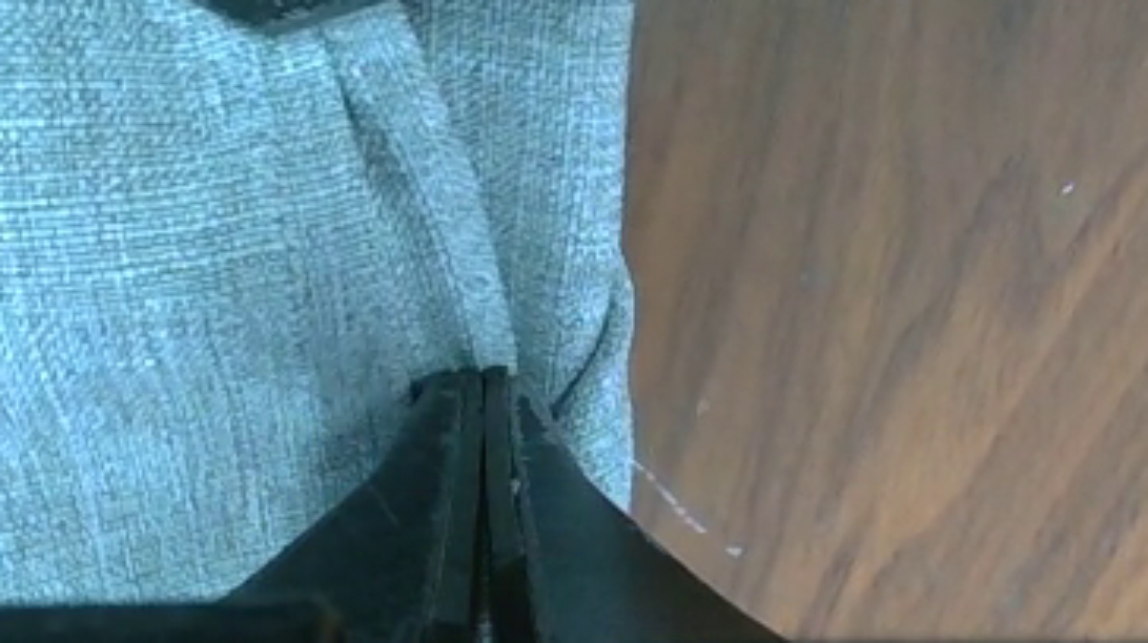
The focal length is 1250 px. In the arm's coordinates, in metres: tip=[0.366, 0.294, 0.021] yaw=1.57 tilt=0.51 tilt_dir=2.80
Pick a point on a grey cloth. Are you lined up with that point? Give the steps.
Grey cloth: at (124, 263)
Spot straight below the gripper: (471, 364)
Offset right in the image ≈ -0.038 m
Offset up in the image ≈ 0.024 m
Image right, in the arm's axes = (cos(yaw), sin(yaw)) = (cos(1.57), sin(1.57)) = (0.001, 1.000)
Image up, in the arm's axes = (-sin(yaw), cos(yaw)) = (-1.000, 0.001)
Move = offset right × image right + offset up × image up = -0.038 × (0.001, 1.000) + 0.024 × (-1.000, 0.001) = (-0.024, -0.038) m
Target = tip + move = (0.366, 0.294) + (-0.024, -0.038) = (0.342, 0.256) m
Length of the move = √((-0.024)² + (-0.038)²) = 0.045 m
Lined up (within 0.02 m)? 0.045 ≥ 0.02, so no
